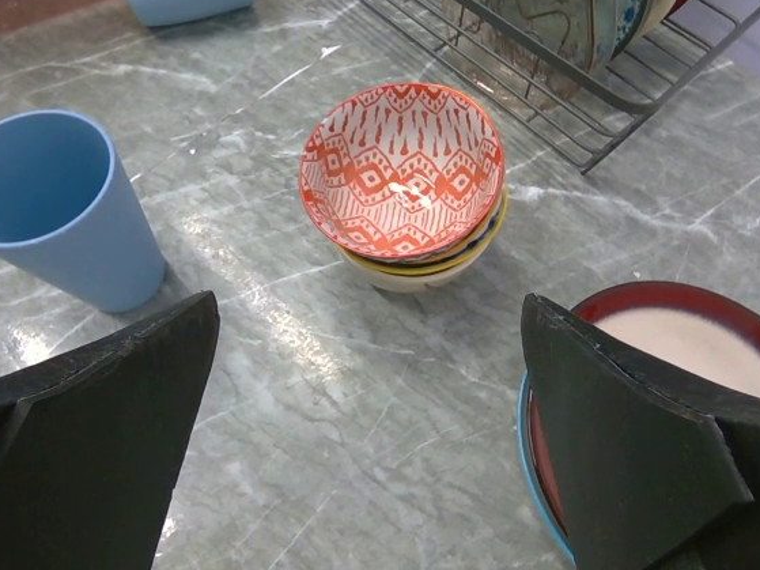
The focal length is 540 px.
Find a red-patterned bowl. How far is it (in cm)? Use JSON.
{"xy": [403, 169], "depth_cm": 35.6}
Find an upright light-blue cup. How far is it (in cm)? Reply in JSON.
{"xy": [42, 203], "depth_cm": 33.1}
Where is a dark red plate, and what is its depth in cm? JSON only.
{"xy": [681, 338], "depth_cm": 37.8}
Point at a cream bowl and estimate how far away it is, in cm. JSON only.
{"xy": [416, 274], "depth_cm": 32.2}
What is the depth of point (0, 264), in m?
0.39
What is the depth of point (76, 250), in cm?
28.3
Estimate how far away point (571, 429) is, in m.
0.11
